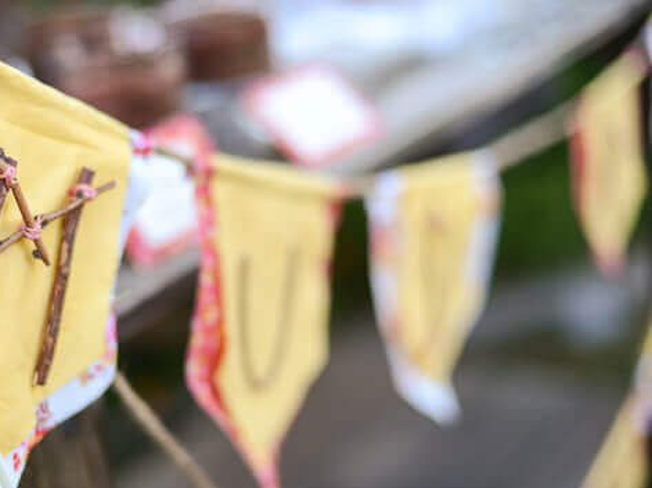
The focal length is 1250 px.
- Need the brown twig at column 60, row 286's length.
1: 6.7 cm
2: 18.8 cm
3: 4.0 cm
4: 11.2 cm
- 4
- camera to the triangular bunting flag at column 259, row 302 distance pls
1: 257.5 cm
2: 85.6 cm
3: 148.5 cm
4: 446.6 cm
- 2
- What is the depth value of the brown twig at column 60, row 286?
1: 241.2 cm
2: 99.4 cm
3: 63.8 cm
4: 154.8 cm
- 3
